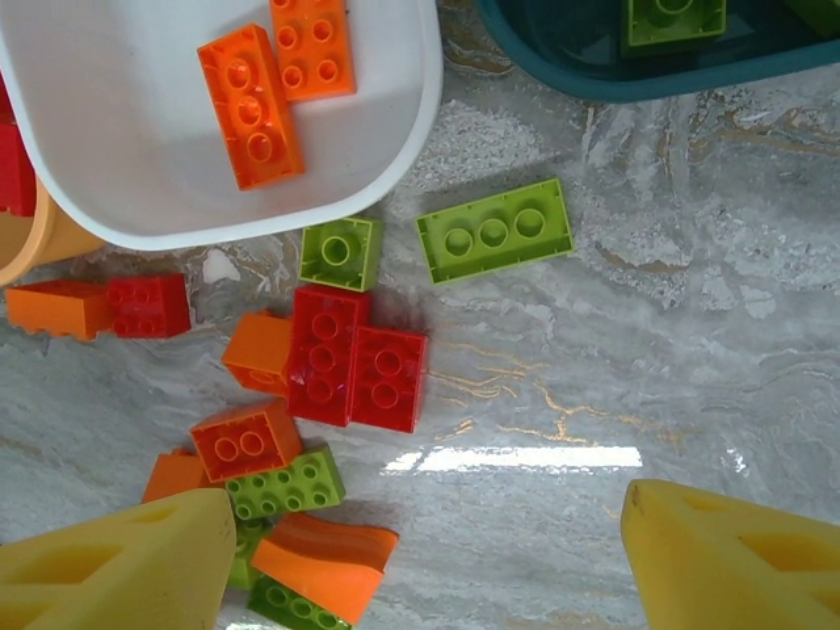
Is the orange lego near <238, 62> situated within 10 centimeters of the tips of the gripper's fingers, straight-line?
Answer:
nope
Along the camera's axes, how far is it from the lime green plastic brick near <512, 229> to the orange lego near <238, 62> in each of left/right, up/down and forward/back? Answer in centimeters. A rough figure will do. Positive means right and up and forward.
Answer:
(-12, 7, 0)
